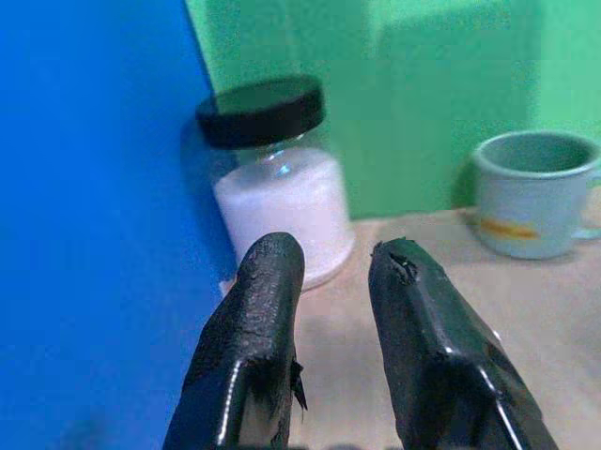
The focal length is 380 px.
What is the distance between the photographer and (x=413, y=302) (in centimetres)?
6.8

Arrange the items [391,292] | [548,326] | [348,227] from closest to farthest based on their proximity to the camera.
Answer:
[391,292] < [548,326] < [348,227]

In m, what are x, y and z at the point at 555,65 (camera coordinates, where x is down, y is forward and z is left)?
(-0.131, 0.313, -0.207)

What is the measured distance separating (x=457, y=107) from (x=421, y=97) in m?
0.034

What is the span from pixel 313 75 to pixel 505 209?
7.41 inches

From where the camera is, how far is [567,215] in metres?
0.277

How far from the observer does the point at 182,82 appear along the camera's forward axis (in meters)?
0.299

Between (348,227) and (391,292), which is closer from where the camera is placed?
(391,292)

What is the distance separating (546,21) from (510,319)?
0.231 meters

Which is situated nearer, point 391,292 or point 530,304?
point 391,292

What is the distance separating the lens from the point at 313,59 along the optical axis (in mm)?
316

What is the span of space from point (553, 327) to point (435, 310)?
0.818 feet

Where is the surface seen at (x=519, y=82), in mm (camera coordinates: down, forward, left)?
(-119, 321, -182)

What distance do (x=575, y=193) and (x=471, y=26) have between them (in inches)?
5.90

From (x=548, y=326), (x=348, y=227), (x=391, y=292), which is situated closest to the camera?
(x=391, y=292)

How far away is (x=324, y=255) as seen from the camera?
32.8cm

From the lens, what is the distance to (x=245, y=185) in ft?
0.914

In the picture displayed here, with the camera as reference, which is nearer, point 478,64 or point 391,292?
point 391,292

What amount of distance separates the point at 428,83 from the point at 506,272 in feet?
0.555

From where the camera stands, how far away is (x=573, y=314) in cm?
26.4

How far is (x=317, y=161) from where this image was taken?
0.306 metres

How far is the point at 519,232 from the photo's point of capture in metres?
0.292

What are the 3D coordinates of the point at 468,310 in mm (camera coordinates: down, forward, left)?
(15, 68, -29)
